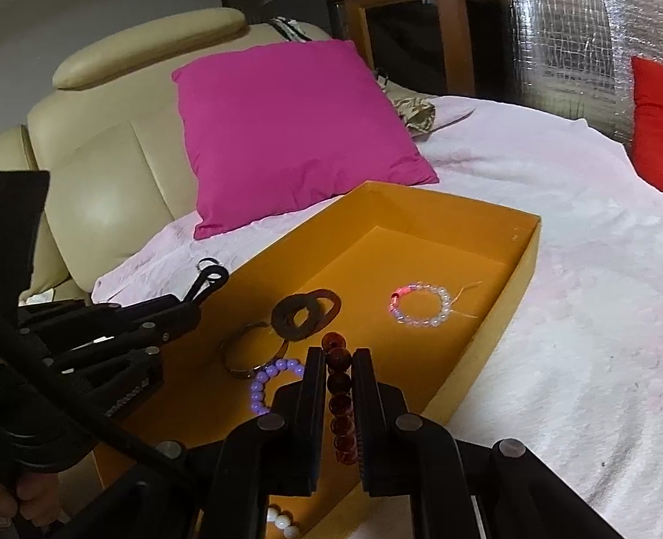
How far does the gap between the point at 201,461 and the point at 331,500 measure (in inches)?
5.62

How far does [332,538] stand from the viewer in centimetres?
13.0

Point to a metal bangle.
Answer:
[250,354]

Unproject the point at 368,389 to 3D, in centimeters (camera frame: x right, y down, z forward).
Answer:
(1.1, 3.4, 9.2)

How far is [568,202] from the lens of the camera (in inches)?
15.74

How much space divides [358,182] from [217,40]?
0.592 m

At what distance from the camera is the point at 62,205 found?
1.590 feet

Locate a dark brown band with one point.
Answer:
[304, 313]

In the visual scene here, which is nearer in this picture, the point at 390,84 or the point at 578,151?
the point at 578,151

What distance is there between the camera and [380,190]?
0.363 metres

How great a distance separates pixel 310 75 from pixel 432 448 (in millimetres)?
584

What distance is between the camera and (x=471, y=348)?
0.173 metres

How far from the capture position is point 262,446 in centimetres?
6.8

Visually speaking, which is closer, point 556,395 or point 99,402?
point 99,402

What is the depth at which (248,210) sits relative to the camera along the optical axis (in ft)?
1.592

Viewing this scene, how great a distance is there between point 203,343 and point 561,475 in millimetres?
296

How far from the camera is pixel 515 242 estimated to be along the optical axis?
0.274 meters

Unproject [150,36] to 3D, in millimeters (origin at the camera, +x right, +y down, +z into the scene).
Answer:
(-422, -541, 558)

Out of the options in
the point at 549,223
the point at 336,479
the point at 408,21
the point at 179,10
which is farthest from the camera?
the point at 179,10
